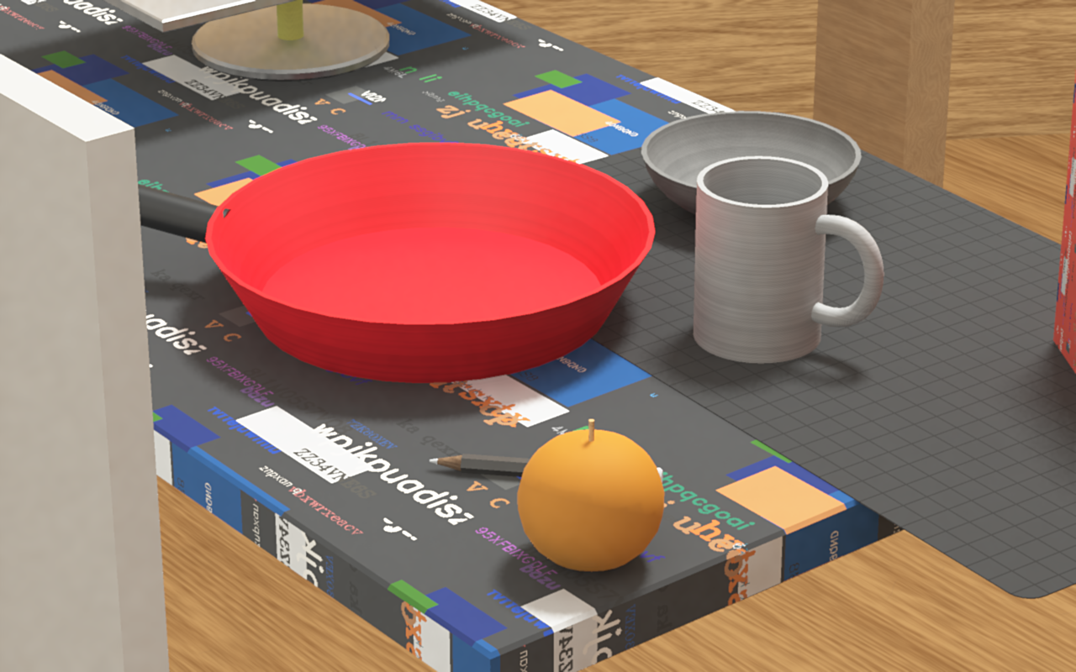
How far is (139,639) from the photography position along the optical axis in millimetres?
1154

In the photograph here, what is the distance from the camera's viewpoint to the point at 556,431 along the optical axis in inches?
58.45

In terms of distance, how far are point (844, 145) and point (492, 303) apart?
10.21 inches

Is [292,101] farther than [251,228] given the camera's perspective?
Yes

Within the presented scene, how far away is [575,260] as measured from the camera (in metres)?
1.66

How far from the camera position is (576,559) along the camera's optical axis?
4.391 feet

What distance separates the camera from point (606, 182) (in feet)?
5.44

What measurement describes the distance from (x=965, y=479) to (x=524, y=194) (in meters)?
0.36

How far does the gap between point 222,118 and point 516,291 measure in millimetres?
324

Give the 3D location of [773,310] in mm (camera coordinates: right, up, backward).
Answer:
(122, 13, -1538)

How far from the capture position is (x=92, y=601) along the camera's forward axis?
1.16 metres

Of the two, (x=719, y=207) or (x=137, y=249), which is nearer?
(x=137, y=249)

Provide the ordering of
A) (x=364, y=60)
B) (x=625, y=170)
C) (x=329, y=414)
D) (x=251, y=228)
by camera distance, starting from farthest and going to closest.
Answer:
1. (x=364, y=60)
2. (x=625, y=170)
3. (x=251, y=228)
4. (x=329, y=414)

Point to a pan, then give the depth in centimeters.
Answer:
[422,256], 166.3 centimeters

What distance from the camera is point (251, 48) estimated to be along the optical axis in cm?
195.2

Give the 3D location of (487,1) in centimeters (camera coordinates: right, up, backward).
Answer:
(-6.7, 44.6, -397.2)

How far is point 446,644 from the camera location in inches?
52.09

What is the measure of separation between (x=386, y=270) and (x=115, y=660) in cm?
52.0
